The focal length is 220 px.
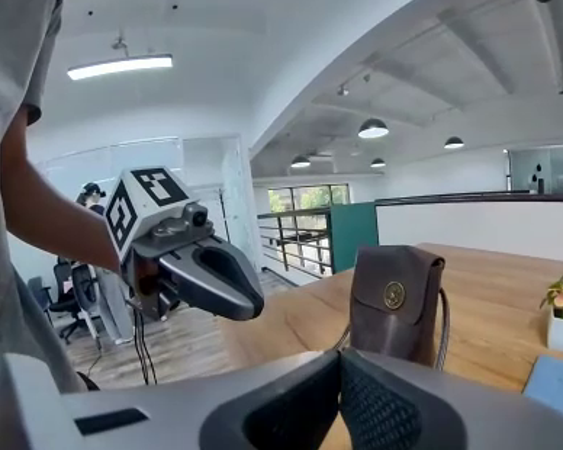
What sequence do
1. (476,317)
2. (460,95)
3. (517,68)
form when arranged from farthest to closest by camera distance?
(460,95)
(517,68)
(476,317)

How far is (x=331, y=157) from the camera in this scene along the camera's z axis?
6.154 meters

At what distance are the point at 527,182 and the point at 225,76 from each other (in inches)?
311.80

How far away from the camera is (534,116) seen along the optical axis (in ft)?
8.934

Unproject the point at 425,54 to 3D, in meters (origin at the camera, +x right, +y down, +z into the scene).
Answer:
(2.306, -3.158, 2.805)

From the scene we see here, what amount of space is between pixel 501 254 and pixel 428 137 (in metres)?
6.360

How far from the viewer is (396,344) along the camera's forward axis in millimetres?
243

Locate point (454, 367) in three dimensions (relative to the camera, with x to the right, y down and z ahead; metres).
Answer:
(0.253, 0.224, 0.224)

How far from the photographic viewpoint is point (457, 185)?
5.047 m

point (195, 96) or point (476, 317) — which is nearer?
point (476, 317)

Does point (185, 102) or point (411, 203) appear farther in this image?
point (185, 102)

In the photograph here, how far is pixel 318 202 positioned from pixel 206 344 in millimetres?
5045

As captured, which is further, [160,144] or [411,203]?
[160,144]

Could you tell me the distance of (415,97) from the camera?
4.134m

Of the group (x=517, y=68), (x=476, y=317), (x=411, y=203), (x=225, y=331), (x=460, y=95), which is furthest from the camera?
(x=460, y=95)

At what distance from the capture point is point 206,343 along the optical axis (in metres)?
1.932

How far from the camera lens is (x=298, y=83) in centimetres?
204.1

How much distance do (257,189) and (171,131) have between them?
2884mm

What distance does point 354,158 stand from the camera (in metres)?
6.363

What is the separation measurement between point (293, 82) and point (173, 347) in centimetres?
285.1

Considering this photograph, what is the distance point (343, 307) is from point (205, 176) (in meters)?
4.209

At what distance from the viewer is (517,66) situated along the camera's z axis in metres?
2.140

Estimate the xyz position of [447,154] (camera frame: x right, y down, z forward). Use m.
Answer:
(4.706, -2.216, 5.070)
